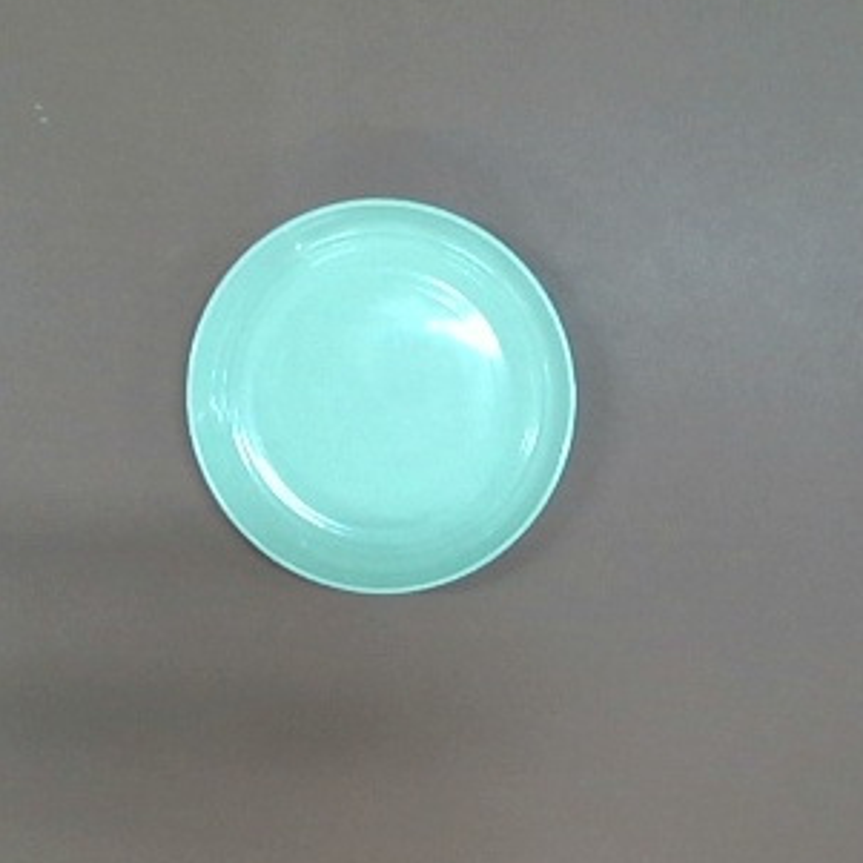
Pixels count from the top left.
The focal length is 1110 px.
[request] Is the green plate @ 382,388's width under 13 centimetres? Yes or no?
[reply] no
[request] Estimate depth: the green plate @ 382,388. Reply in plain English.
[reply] Roughly 58.5 centimetres from the viewpoint.
